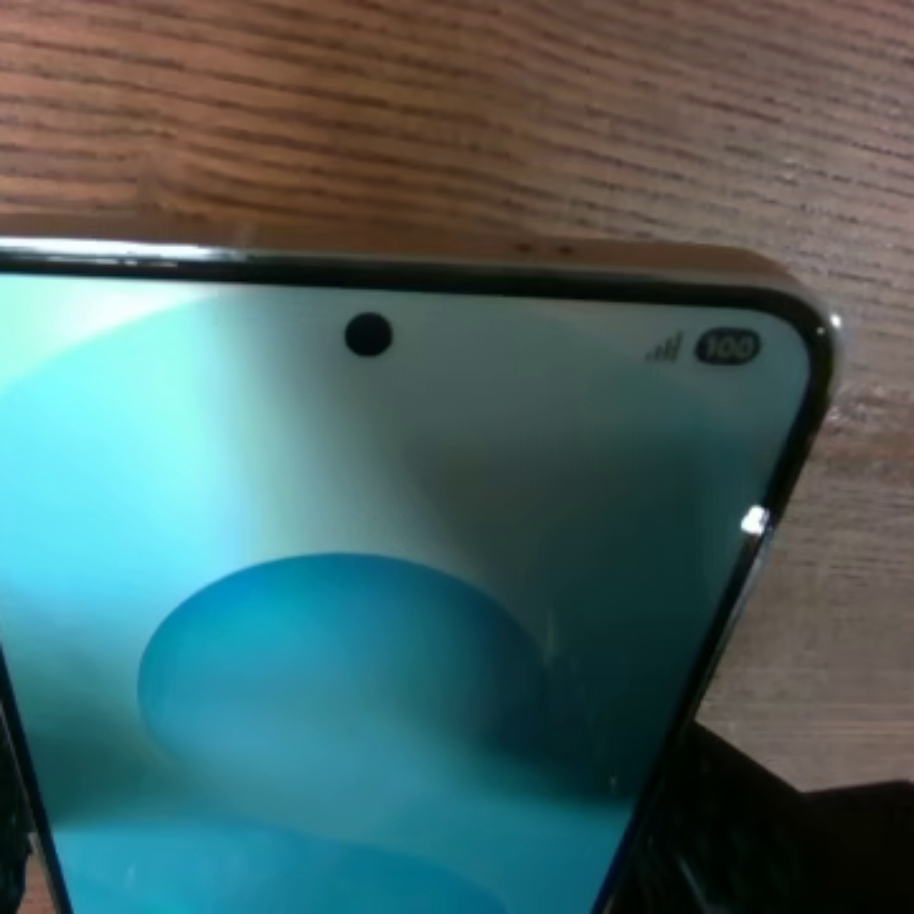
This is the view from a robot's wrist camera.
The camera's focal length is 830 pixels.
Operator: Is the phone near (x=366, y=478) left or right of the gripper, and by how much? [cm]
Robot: Roughly 0.3 centimetres to the right for the phone.
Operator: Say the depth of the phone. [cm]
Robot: 6.7 centimetres, roughly.
